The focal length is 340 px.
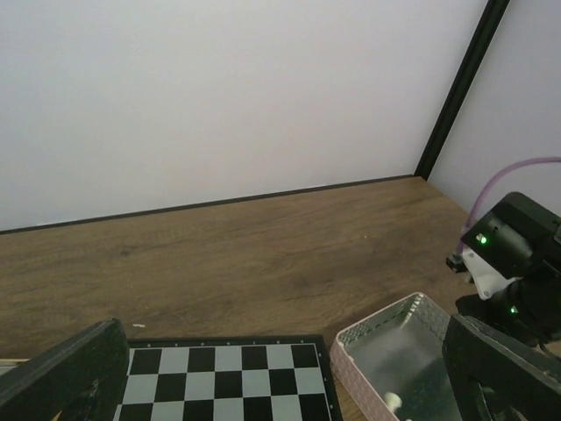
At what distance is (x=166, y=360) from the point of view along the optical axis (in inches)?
15.75

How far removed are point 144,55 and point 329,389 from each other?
525 mm

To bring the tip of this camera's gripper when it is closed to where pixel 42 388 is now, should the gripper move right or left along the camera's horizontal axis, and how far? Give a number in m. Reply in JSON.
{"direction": "left", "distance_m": 0.046}

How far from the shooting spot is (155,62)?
20.46 inches

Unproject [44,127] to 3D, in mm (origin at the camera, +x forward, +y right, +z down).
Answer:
(507, -358, -128)

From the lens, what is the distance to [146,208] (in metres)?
0.66

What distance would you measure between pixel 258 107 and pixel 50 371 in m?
0.62

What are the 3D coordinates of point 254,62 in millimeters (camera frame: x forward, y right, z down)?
(586, -50, -258)

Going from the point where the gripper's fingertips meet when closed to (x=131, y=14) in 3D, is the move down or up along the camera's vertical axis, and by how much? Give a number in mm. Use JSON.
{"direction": "up", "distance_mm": 311}

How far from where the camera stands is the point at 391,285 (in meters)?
0.57

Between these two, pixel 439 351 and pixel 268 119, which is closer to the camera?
pixel 439 351

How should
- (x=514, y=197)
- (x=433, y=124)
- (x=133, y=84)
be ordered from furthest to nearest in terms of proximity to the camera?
(x=433, y=124) → (x=133, y=84) → (x=514, y=197)

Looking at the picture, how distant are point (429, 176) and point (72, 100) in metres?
0.85

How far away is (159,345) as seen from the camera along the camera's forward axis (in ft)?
1.36

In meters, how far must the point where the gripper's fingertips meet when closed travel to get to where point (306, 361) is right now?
0.36

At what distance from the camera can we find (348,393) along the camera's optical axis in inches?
16.41

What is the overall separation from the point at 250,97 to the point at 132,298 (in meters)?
0.39

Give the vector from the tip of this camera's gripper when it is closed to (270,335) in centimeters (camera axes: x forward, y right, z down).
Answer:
(37.0, -1.9, 13.0)

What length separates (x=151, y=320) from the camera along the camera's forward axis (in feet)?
1.50

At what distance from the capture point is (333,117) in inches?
28.61

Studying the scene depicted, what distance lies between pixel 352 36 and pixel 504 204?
0.45 m

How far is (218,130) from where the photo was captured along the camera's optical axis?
631 millimetres

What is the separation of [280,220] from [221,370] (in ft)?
1.08

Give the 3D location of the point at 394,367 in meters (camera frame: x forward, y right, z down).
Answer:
(0.448, 0.146, 0.203)

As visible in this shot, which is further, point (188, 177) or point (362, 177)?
point (362, 177)

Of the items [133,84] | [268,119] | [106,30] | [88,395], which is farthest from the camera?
[268,119]

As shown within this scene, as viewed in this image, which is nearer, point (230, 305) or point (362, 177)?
point (230, 305)
